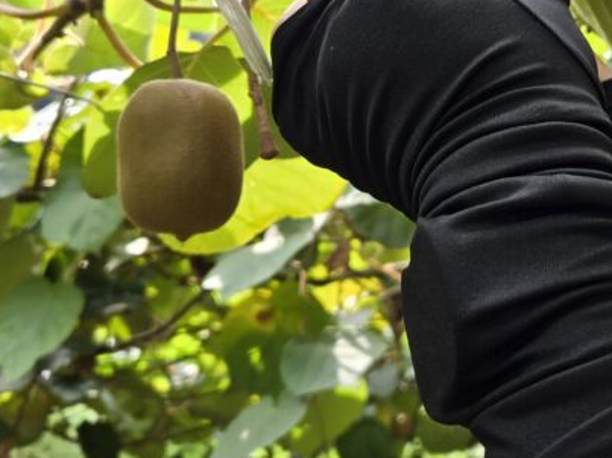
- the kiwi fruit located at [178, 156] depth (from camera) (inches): 30
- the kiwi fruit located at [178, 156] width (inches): 2
